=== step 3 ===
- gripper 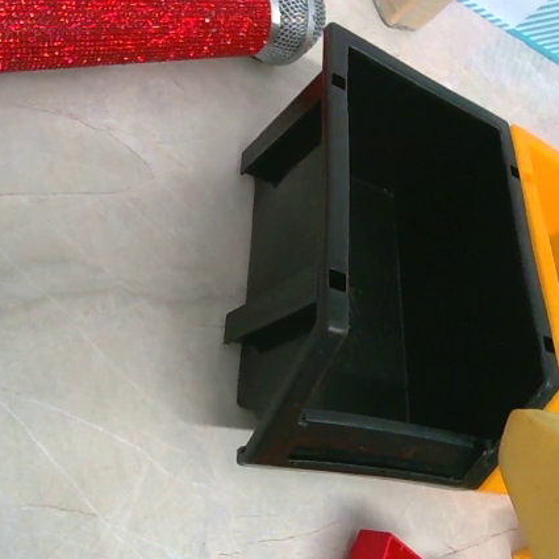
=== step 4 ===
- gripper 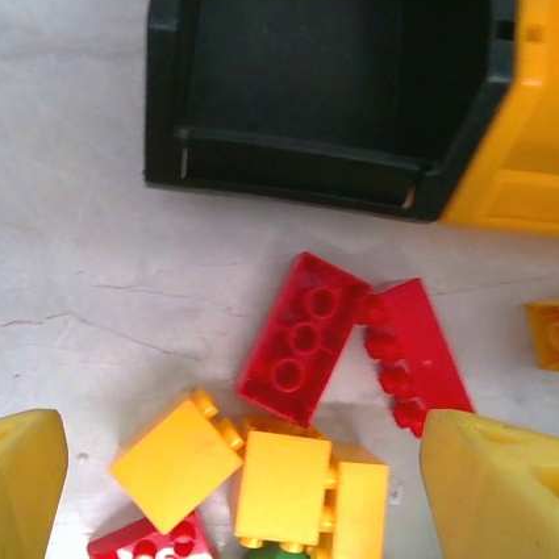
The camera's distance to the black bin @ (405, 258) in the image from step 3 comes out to 12 inches.
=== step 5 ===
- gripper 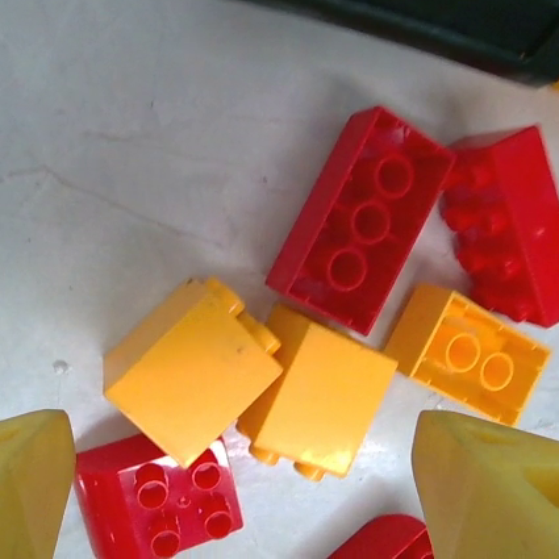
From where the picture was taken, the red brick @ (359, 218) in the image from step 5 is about 6 inches away.
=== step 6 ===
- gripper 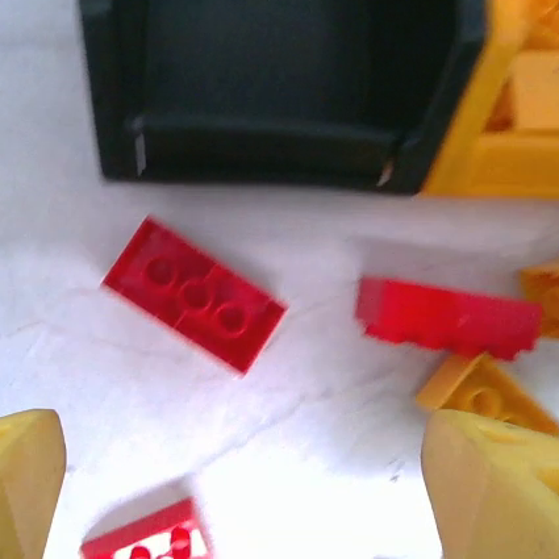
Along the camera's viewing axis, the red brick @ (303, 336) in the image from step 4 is 8 inches out.
